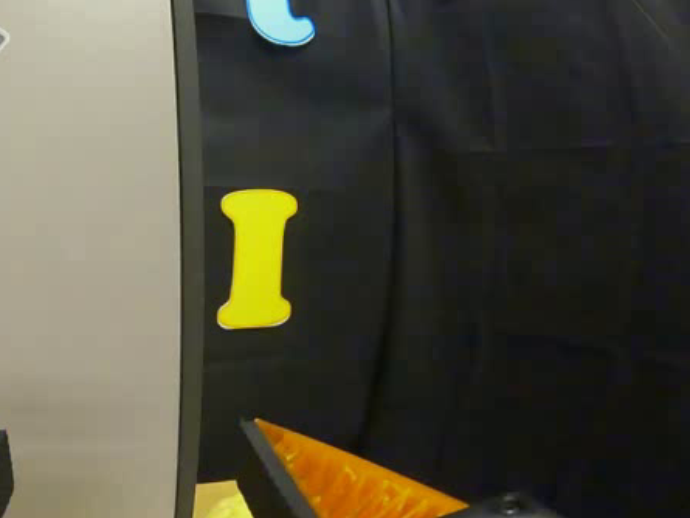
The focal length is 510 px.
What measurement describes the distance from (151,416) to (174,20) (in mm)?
331

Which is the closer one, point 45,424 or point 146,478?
point 45,424

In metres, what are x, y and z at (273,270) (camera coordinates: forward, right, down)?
(1.020, -0.146, 0.027)

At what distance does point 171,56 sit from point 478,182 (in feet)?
2.61

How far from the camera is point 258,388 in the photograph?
1.05 m

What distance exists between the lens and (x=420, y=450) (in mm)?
1105

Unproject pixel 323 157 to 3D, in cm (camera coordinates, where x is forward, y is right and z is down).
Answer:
(104.8, -4.0, -24.0)

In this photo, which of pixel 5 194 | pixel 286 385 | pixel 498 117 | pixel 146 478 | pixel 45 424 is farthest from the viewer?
pixel 286 385

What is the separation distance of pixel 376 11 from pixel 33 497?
4.089 ft

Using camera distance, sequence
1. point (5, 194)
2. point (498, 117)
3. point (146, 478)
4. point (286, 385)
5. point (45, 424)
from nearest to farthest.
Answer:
1. point (5, 194)
2. point (45, 424)
3. point (146, 478)
4. point (498, 117)
5. point (286, 385)

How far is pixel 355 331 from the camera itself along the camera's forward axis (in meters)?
1.15

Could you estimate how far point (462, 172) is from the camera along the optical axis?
1021 millimetres

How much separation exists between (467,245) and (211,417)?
0.66 m

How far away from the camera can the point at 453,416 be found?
1046mm

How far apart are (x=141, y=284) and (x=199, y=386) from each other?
0.10 metres

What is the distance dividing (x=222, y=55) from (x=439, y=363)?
33.93 inches

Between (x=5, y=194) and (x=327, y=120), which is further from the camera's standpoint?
(x=327, y=120)

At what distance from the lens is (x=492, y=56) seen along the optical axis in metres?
0.92

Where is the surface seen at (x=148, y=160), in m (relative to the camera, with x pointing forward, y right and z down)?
(0.304, -0.128, -0.075)

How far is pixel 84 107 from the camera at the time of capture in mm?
276

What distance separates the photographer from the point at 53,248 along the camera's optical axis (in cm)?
28.0

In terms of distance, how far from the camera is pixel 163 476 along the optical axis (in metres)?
0.35

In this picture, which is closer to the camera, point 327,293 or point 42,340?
point 42,340
